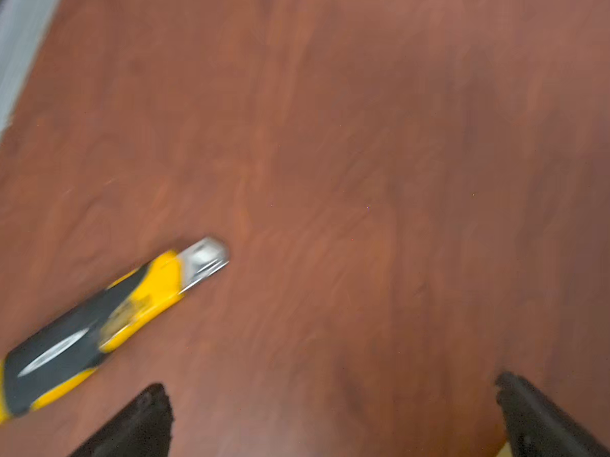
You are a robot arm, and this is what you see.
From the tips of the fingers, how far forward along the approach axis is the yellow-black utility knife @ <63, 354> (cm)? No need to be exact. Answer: 7cm
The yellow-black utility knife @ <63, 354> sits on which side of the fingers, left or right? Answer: left
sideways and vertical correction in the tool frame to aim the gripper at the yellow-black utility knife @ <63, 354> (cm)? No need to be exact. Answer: 16cm to the left; 7cm down
